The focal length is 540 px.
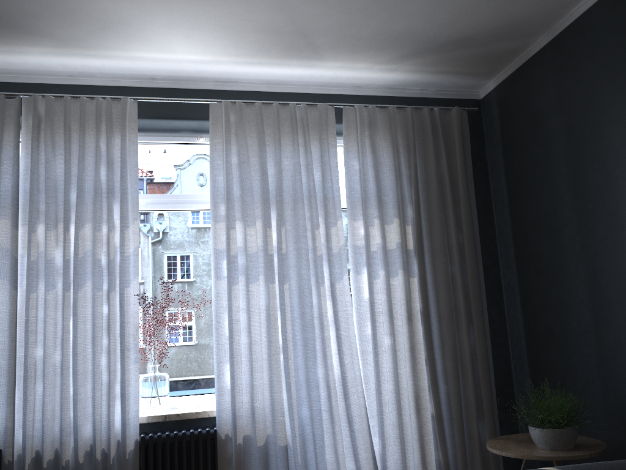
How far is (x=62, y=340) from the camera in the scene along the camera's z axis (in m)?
3.05

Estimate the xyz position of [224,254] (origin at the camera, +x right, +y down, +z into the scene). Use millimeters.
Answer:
(-550, 66, 3355)

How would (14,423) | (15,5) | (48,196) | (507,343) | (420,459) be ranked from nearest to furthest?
(15,5) → (14,423) → (48,196) → (420,459) → (507,343)

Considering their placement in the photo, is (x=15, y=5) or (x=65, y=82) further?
(x=65, y=82)

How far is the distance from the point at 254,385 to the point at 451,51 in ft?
8.02

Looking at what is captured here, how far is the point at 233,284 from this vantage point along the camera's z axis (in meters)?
3.29

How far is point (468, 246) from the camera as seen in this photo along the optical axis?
145 inches

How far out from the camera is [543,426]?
2.75 meters

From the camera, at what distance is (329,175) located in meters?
3.55

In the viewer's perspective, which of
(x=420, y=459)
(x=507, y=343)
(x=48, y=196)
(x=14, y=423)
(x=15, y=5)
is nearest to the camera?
(x=15, y=5)

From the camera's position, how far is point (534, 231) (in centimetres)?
354

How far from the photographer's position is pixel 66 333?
10.0ft

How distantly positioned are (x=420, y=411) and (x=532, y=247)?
4.24 feet

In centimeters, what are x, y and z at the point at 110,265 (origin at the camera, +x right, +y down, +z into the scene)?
(-118, 13, 316)

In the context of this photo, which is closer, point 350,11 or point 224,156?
point 350,11

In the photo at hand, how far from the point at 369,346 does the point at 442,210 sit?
3.42 feet

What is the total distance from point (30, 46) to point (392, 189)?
2.38 metres

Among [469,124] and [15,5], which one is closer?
[15,5]

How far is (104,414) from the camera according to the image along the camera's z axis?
3.05m

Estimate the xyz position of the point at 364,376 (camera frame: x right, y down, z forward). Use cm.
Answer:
(32, 83, 340)

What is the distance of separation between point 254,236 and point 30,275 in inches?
50.8

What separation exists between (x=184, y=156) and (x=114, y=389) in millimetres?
1631

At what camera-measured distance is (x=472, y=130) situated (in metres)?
4.09
